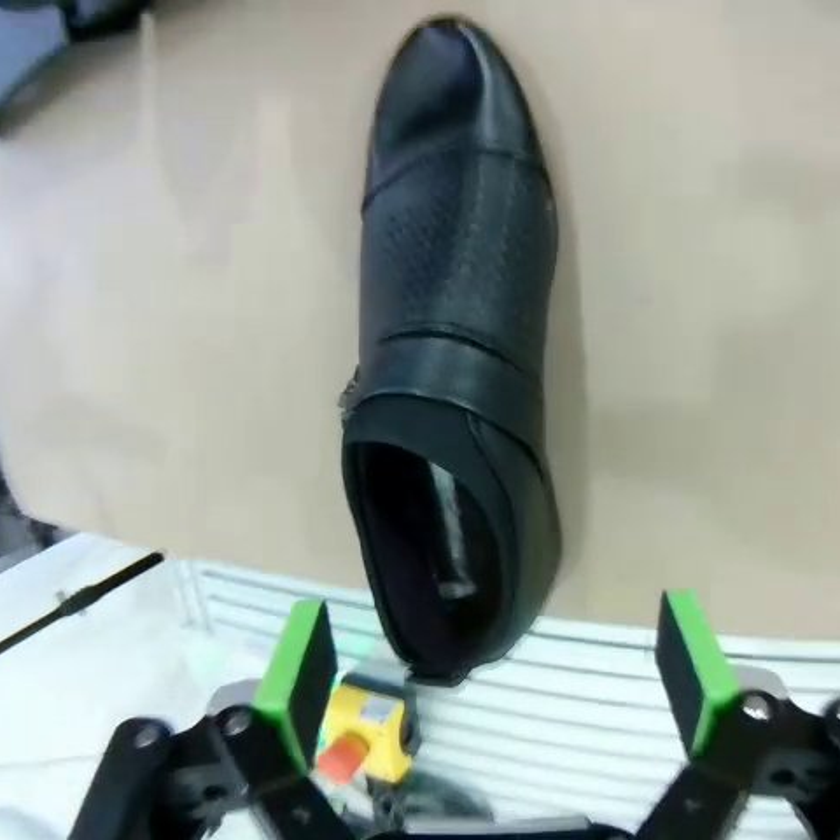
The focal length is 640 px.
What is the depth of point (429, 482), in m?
0.260
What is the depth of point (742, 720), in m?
0.093
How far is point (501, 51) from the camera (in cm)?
23.4
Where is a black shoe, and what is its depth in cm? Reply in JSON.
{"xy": [419, 441], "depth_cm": 20.6}
